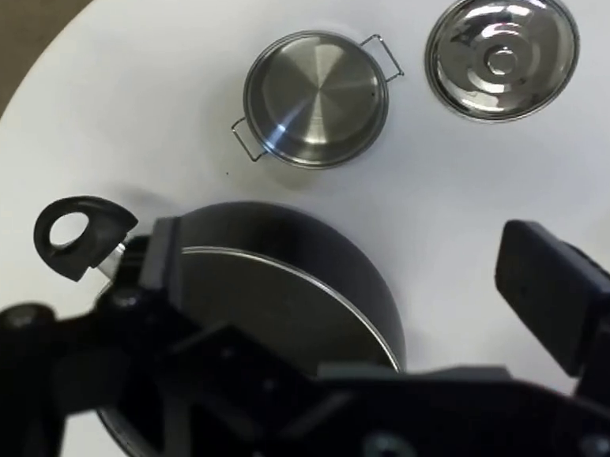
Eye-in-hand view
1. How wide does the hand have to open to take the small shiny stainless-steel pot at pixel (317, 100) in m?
Roughly 0.106 meters.
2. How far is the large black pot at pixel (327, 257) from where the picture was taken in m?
Roughly 0.413 meters.
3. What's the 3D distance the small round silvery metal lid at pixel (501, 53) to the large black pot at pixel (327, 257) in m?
Roughly 0.184 meters.
